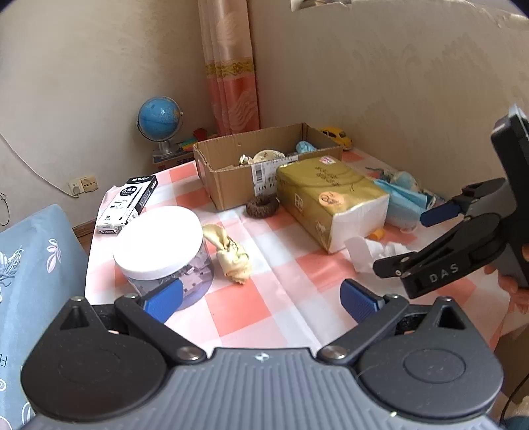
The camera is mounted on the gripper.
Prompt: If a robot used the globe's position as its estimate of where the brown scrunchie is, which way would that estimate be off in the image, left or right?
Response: left

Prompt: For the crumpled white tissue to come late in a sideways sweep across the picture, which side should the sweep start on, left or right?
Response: left

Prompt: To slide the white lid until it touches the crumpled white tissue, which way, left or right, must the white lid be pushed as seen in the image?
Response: right

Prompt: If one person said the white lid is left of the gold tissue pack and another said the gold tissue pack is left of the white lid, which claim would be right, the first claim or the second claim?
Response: the first claim

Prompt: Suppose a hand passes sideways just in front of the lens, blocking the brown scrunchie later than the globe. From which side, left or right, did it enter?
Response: left

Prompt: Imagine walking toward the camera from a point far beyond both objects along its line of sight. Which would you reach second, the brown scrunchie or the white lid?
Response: the white lid

